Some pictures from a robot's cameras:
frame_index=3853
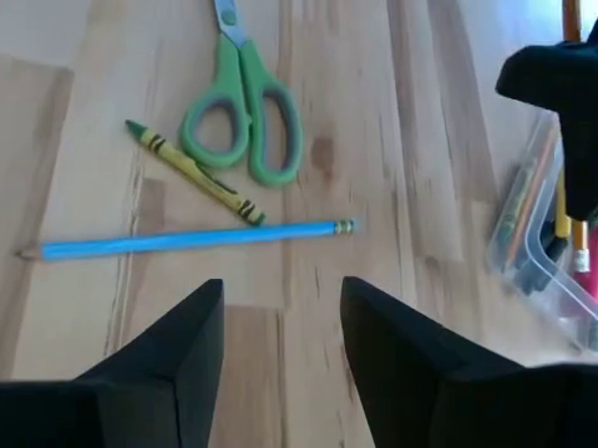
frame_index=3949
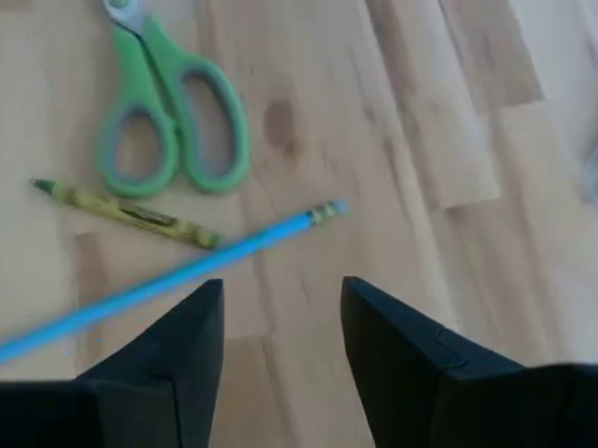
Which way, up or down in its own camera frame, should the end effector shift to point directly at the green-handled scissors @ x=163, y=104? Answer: Up
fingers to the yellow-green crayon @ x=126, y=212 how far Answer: 10.6 centimeters
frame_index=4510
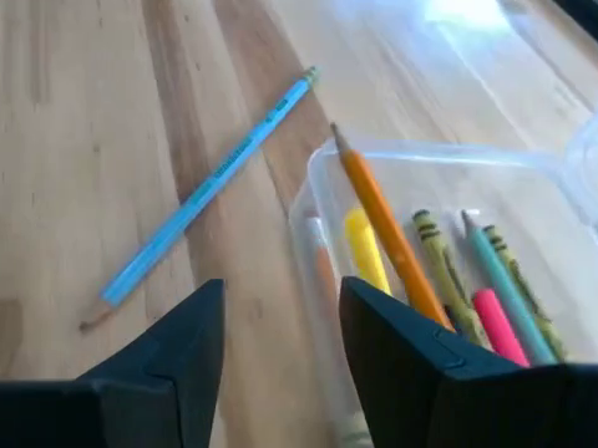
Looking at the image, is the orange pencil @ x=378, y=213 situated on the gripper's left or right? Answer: Right
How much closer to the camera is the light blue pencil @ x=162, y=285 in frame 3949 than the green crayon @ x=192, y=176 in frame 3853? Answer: 3.5 centimeters
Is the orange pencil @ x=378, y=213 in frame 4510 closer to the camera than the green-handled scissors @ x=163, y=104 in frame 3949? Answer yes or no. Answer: Yes
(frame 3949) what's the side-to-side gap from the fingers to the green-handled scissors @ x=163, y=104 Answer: 5.1 centimeters left
